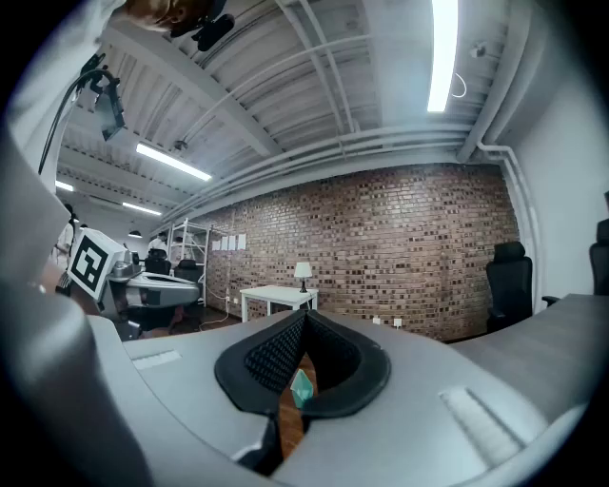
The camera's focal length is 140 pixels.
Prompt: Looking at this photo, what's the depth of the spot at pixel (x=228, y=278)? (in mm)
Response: 2517 millimetres

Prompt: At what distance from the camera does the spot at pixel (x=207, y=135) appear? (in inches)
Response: 66.8 inches

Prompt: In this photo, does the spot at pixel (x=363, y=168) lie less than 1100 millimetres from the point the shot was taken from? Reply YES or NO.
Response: NO

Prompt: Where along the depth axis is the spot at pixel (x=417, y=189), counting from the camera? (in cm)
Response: 153.2 centimetres

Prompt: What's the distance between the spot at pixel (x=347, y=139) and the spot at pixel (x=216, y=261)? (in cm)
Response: 322.2 centimetres

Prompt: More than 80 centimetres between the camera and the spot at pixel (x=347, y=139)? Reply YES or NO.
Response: YES

